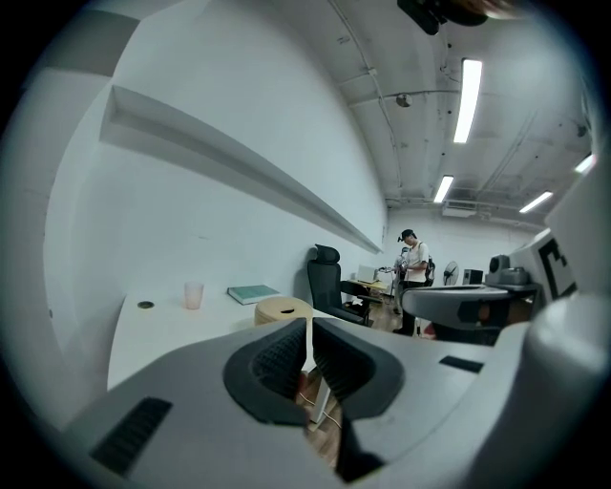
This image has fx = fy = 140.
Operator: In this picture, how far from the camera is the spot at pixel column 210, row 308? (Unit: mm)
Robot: 513 millimetres
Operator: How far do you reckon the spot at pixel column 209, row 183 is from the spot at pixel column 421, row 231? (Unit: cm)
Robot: 569.1 centimetres
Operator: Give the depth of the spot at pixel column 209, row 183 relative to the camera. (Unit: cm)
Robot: 59.2 centimetres
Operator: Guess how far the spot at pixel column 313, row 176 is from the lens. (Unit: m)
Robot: 1.008 metres
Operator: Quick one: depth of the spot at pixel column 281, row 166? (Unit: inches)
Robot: 29.5 inches
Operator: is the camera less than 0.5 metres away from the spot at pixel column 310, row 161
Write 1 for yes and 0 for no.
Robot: 0
